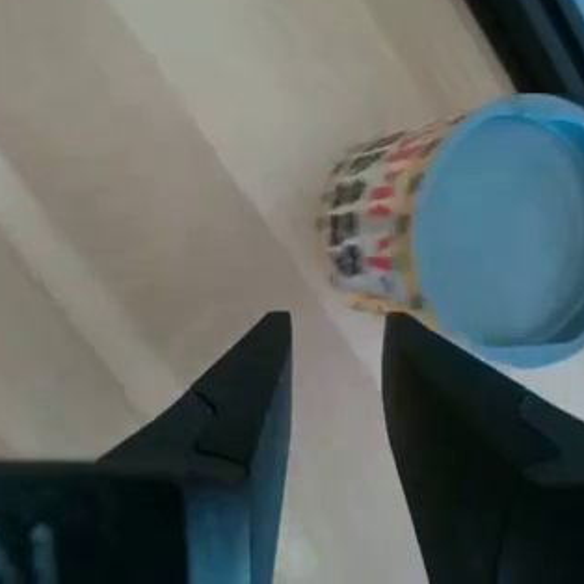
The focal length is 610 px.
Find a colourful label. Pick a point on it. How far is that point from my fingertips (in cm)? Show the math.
Where the fingertips would meet: pixel (336, 350), depth ≈ 10.9 cm
Colourful label: pixel (378, 220), depth ≈ 15.3 cm
Ahead = object depth - fingertip depth = 15.3 - 10.9 = 4.4 cm
Right of the fingertips ≈ 1.5 cm
Down from the fingertips ≈ -2.5 cm
Straight-line distance = √(ahead² + right² + down²) = √(4.4² + 1.5² + (-2.5)²) = 5.3 cm
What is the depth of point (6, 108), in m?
0.159
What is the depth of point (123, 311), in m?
0.170
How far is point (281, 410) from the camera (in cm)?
8.7
